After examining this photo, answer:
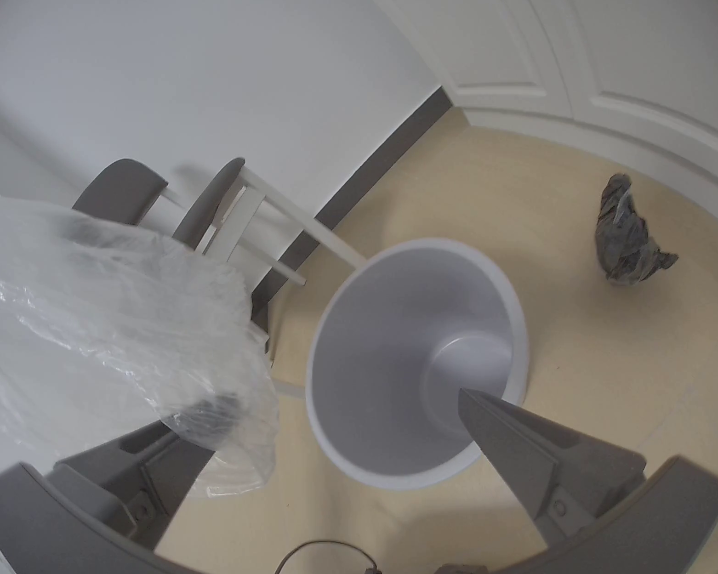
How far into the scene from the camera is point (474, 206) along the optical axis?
1.664 ft

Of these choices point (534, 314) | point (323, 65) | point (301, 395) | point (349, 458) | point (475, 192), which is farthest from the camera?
point (323, 65)

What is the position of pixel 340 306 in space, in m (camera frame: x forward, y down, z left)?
(0.296, 0.025, 0.023)

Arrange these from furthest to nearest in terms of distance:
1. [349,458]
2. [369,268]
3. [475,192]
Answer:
[475,192] → [369,268] → [349,458]

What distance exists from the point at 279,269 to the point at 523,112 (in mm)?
876

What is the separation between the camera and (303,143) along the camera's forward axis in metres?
0.721

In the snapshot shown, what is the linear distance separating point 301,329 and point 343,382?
1.679 ft

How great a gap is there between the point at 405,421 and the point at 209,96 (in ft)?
3.225

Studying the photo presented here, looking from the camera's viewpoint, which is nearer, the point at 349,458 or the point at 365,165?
the point at 349,458

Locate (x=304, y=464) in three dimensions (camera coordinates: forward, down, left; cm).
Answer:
(48.7, 43.2, 12.6)

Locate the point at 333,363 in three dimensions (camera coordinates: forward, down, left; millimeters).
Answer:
(291, 96, 32)

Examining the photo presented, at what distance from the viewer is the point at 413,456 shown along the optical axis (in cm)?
20.3

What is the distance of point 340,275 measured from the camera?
2.482ft

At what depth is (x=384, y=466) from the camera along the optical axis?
17.3cm

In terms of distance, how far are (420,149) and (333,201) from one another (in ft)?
1.262

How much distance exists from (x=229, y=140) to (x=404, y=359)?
82.5 centimetres

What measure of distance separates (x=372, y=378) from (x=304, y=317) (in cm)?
50.2

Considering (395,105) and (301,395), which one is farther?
(395,105)

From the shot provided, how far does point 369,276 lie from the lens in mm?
288

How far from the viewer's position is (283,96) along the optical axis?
1.990ft

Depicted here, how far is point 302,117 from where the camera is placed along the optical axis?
26.23 inches

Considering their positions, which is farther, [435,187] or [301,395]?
[435,187]

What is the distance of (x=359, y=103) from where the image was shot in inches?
27.03
